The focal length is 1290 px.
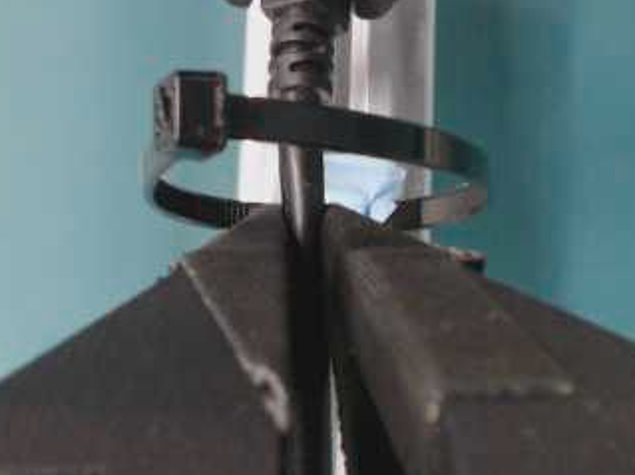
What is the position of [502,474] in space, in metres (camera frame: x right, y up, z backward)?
(0.011, -0.014, -0.079)

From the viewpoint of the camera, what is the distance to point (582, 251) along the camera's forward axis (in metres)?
0.227

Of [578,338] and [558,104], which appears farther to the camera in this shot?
[558,104]

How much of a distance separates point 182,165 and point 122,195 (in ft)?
0.039

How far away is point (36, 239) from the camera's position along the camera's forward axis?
8.82 inches

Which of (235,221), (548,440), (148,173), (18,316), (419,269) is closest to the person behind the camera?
(548,440)

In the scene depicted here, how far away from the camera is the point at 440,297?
0.106 m

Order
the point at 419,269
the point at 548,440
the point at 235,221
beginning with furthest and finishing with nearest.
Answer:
the point at 235,221 → the point at 419,269 → the point at 548,440

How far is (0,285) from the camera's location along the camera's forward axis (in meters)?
0.222

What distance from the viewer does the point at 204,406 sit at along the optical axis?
8.3 cm

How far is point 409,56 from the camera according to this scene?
20.3 cm

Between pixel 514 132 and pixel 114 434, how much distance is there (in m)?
0.162

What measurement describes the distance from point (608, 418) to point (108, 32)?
0.166 meters

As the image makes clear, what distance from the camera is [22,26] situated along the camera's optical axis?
0.761ft

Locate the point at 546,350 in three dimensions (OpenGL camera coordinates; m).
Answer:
(0.016, -0.008, -0.093)

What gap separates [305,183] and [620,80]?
0.101 meters

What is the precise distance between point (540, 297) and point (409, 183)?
4.2 centimetres

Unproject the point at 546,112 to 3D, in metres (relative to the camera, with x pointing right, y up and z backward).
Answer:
(0.040, 0.022, -0.232)

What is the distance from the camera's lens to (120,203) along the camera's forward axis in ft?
0.741

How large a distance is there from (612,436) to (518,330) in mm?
17

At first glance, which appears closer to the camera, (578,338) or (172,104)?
(578,338)

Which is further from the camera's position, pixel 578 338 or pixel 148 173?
pixel 148 173

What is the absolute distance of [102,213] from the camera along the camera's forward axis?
225mm
